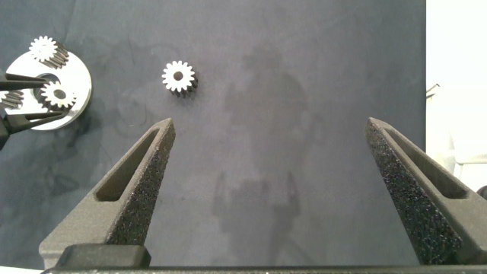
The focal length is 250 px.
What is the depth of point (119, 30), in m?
0.418
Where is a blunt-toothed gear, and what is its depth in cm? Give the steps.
Location: (58, 100)
Edge pixels: (43, 87), (69, 109)
Size in pixels = √((69 - 43)² + (109 - 87)²) = 34 px
Physical size ≈ 4.9 cm
Distance = focal length × physical size / size in pixels = 250 × 4.9 / 34 = 36.0 cm
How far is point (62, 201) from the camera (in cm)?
37.9
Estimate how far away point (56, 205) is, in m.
0.378
